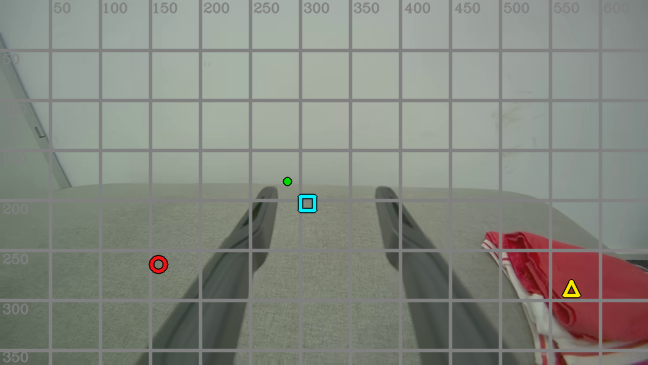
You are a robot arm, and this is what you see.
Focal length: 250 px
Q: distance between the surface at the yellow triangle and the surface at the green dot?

about 609 mm

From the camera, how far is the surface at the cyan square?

about 427 mm

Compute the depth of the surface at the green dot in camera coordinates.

about 716 mm

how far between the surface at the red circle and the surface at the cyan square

about 226 mm

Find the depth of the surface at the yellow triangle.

about 206 mm

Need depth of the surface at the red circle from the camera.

about 302 mm

